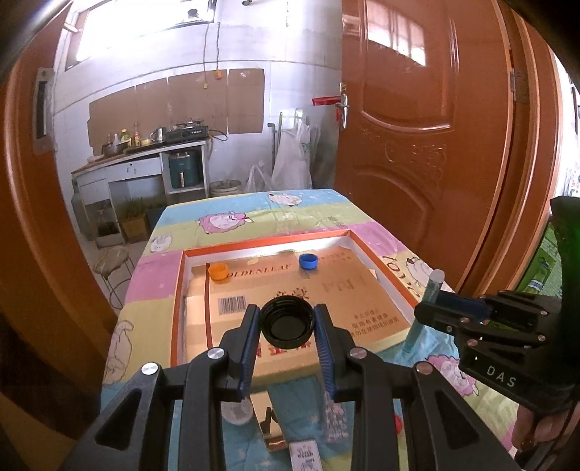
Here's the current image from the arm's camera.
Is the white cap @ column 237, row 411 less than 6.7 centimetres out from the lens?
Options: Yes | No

No

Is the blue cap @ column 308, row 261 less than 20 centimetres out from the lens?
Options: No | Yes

No

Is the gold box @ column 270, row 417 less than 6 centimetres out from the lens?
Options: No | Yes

No

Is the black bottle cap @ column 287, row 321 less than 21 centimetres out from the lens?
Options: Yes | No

Yes

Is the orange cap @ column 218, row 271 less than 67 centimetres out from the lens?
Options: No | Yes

Yes

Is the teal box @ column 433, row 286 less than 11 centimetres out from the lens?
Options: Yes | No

No

